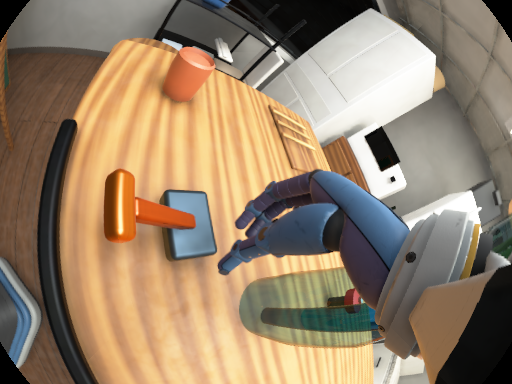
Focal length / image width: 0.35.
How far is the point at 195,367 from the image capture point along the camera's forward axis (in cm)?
15.6

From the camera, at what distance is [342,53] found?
119.7 cm

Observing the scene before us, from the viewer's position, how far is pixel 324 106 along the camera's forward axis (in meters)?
1.384

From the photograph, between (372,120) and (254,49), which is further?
(254,49)

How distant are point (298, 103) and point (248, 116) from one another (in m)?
1.339

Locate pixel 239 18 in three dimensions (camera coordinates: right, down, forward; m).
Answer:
(-0.130, -1.372, 0.935)

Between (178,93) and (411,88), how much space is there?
1.856 m

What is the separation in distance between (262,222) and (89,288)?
233 mm

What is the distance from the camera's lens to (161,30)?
0.650 metres

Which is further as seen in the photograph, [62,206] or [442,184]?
[442,184]

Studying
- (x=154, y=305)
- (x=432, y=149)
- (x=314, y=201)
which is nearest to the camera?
(x=314, y=201)

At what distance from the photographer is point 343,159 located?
144.1cm

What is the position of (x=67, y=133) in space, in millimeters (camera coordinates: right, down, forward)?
(-255, -79, 134)

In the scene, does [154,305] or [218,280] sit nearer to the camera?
[154,305]

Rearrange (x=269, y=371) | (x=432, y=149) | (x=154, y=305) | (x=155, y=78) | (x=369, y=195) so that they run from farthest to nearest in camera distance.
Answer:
(x=432, y=149) > (x=155, y=78) > (x=269, y=371) > (x=154, y=305) > (x=369, y=195)

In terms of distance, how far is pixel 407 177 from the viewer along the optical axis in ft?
5.656

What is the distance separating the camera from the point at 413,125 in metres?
1.616

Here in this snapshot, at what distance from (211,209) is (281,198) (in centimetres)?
16.0

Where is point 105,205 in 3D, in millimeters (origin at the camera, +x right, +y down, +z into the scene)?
(-117, 11, 105)

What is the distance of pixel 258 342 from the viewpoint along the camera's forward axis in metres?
0.237

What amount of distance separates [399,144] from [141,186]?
268.6 centimetres

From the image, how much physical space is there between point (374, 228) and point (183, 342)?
26.4 cm

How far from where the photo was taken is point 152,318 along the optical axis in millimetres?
161
